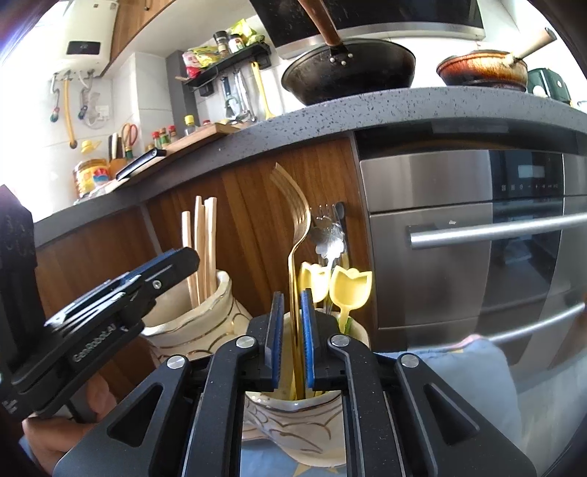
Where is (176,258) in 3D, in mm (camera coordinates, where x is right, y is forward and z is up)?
(-75, 129, -10)

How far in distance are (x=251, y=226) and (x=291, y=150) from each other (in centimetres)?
14.3

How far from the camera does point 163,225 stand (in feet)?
1.49

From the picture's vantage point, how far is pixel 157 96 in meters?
0.76

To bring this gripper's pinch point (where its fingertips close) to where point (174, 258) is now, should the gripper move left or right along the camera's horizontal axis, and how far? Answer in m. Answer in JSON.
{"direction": "left", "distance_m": 0.076}

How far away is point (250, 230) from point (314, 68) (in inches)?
14.44

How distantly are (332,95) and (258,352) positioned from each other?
51.9 centimetres

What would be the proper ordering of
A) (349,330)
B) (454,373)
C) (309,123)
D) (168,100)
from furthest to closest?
(168,100) > (309,123) > (454,373) > (349,330)

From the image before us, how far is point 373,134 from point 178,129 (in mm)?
807

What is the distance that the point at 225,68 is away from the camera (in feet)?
2.39

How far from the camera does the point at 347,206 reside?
1.022 ft

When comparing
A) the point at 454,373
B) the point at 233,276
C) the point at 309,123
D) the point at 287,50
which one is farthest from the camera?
the point at 287,50

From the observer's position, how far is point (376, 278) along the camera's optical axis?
1.106 feet

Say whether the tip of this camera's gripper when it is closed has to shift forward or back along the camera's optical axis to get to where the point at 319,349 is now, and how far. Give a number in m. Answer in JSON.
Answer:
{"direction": "back", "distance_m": 0.054}

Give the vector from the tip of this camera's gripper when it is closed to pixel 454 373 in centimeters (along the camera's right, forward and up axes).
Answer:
(16.1, 2.7, -9.5)

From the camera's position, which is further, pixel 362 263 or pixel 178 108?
pixel 178 108

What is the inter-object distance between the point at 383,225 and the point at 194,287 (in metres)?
0.26

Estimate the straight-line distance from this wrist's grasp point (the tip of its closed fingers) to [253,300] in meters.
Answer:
0.33

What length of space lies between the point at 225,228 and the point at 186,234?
8.65 inches

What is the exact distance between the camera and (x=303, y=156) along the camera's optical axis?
1.002 feet

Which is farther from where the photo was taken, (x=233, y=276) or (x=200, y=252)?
(x=233, y=276)

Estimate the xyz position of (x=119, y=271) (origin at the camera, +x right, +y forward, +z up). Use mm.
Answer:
(-379, 381, -63)

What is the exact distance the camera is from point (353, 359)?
0.219ft

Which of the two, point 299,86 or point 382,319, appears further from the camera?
point 299,86

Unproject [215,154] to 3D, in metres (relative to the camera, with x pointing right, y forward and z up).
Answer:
(-0.120, 0.315, 0.136)

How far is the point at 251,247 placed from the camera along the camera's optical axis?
392 mm

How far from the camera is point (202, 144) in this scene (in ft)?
1.01
